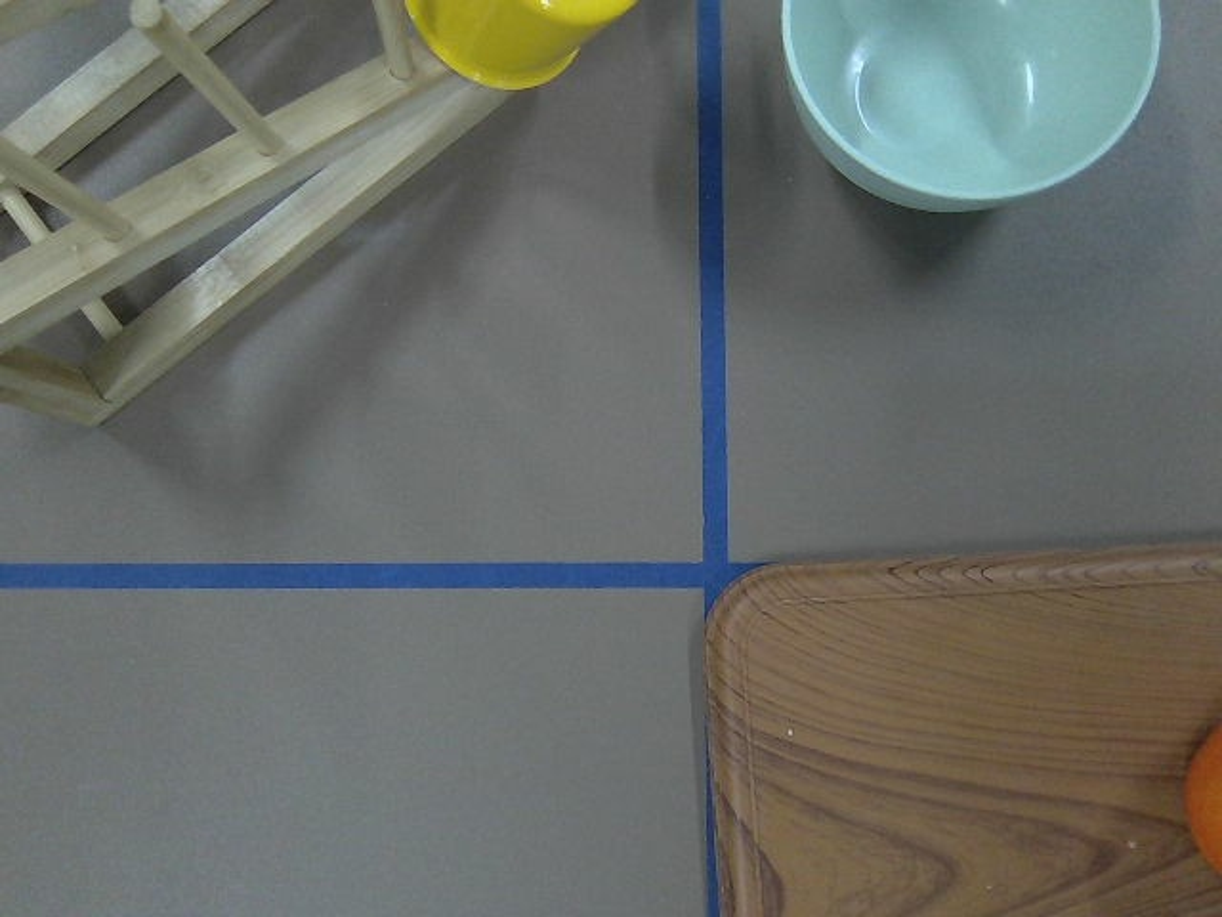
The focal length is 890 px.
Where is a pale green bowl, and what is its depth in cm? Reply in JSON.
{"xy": [948, 104], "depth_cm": 36.5}
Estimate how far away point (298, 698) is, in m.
0.35
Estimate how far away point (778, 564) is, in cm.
34.7
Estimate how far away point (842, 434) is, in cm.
35.7
